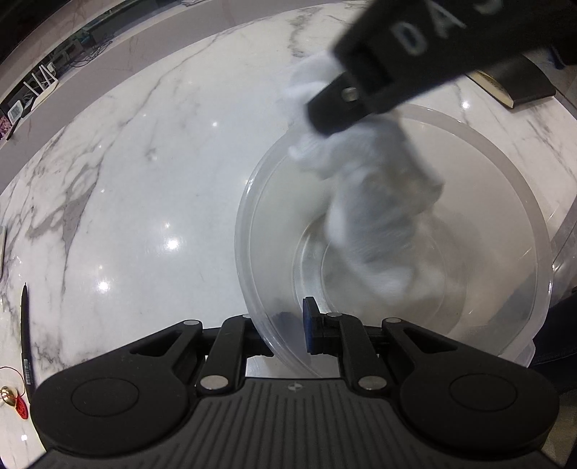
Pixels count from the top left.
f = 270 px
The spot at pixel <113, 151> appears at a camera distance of twenty-five centimetres.
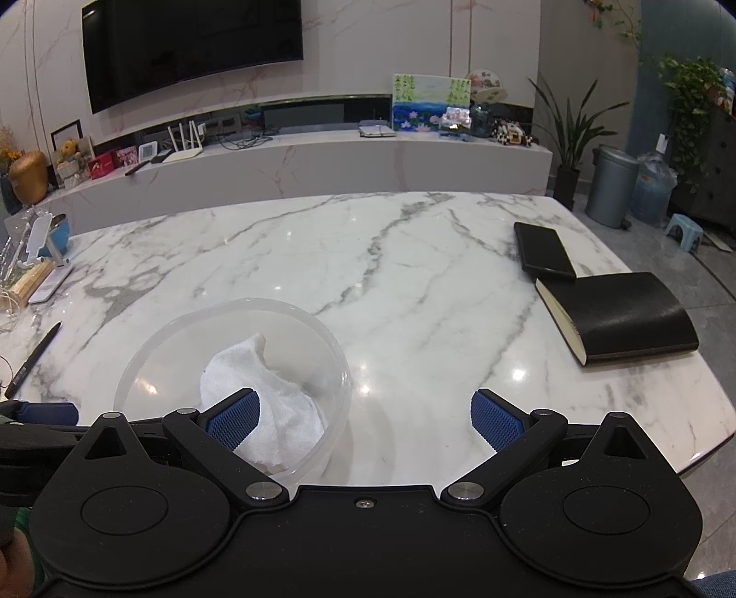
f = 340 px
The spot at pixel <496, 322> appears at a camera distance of thirty-three centimetres.
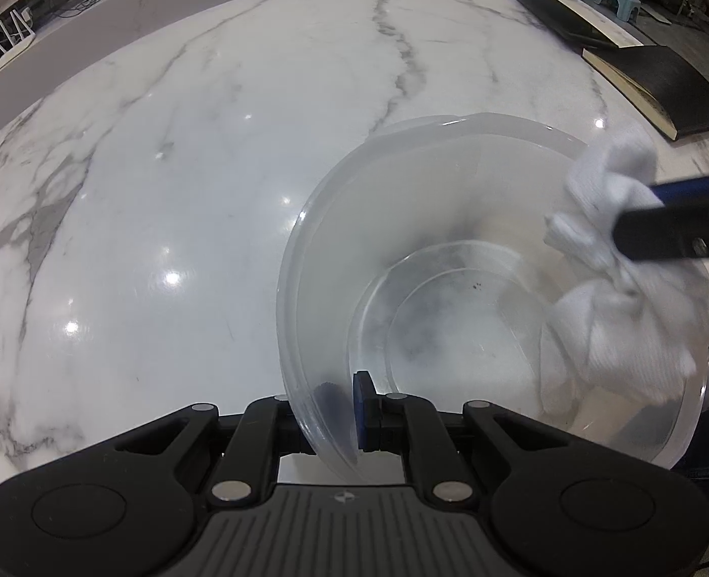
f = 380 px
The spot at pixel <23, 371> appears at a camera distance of seventeen centimetres.
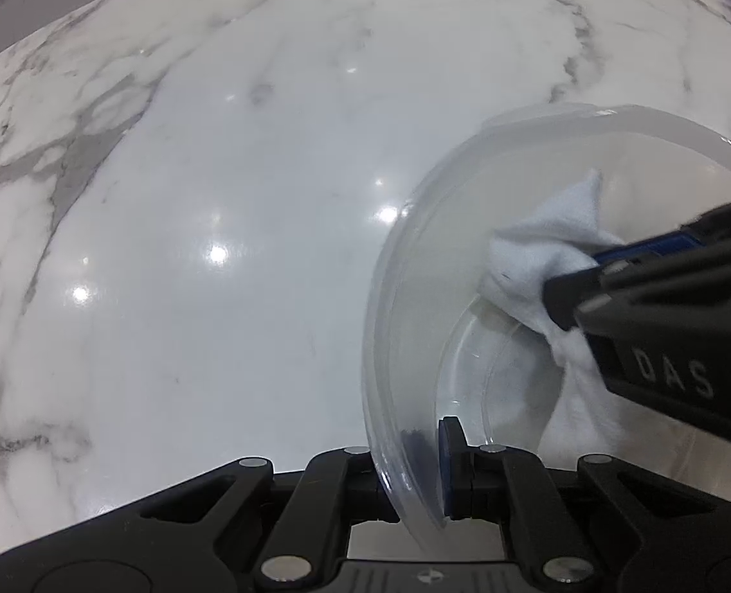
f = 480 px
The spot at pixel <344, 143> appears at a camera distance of twenty-two centimetres.
